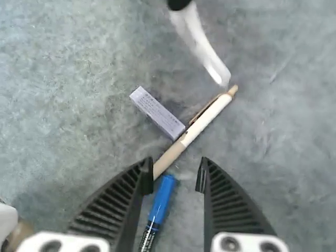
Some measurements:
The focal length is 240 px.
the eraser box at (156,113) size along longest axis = 6.2 cm
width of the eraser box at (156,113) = 1.6 cm
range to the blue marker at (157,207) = 19.8 cm
